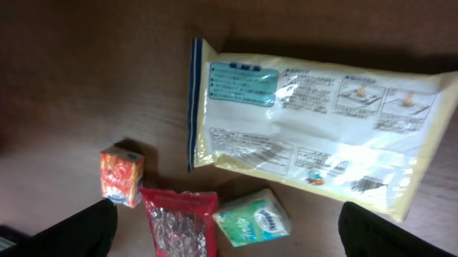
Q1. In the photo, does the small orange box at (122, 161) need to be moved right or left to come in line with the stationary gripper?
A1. right

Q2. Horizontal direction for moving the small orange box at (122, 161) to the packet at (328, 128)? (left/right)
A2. right

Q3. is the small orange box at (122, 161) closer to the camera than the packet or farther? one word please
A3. farther

